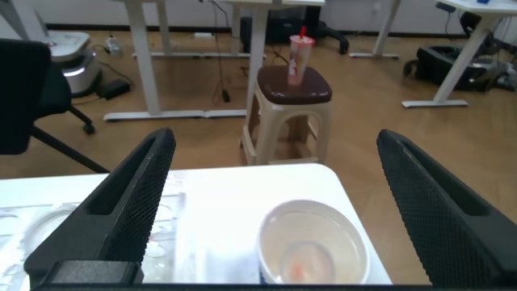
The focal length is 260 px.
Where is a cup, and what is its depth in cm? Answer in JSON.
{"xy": [302, 44], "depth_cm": 95.9}
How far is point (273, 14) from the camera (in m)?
2.702
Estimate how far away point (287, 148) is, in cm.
147.7
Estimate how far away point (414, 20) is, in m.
3.227
